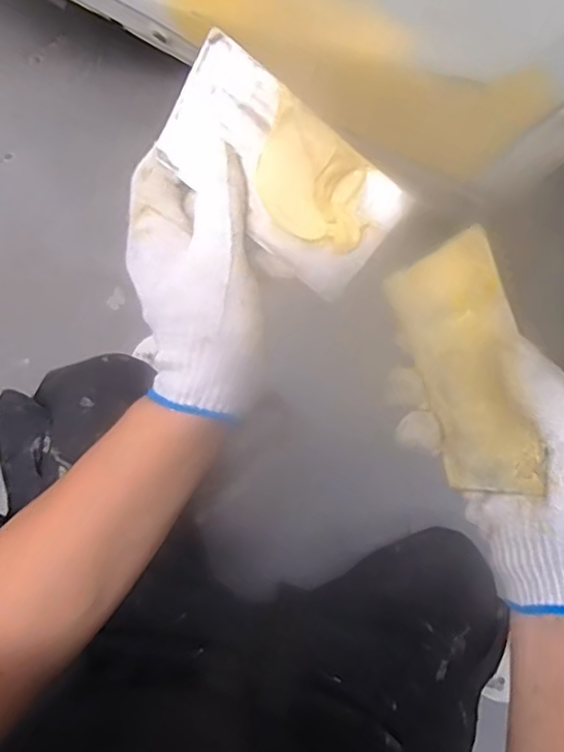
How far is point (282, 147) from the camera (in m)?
0.340
